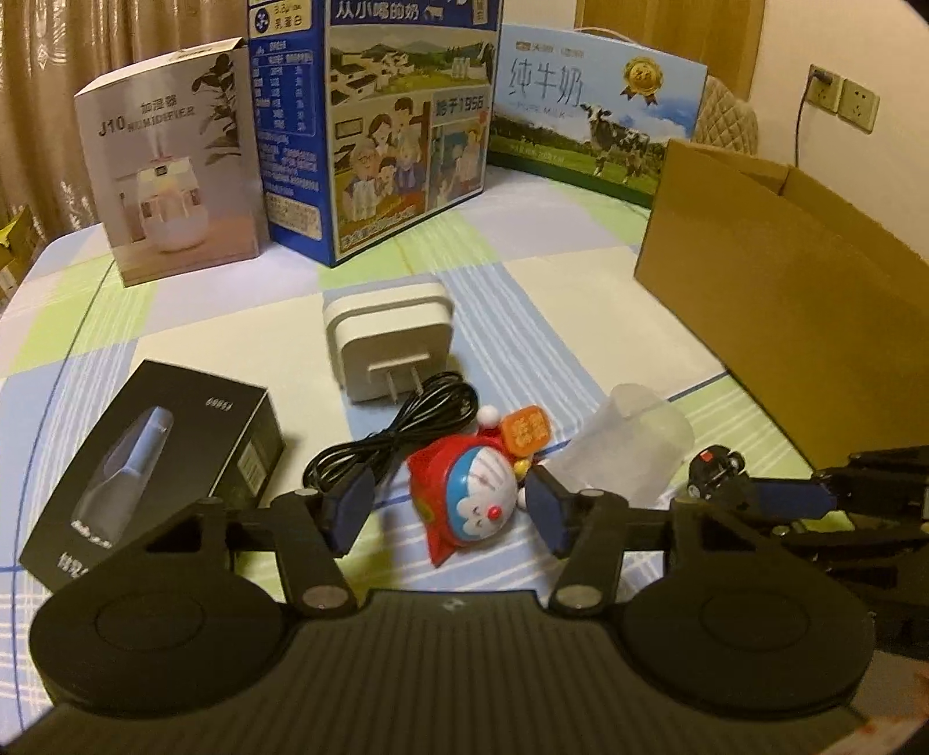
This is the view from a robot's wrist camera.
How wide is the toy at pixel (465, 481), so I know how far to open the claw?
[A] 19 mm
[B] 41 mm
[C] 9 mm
[B]
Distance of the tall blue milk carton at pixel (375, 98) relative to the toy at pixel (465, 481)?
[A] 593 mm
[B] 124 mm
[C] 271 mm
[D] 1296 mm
[C]
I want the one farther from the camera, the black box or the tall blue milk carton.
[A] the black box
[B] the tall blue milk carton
[B]
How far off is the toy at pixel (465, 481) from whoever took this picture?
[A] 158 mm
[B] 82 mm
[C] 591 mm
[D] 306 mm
[A]
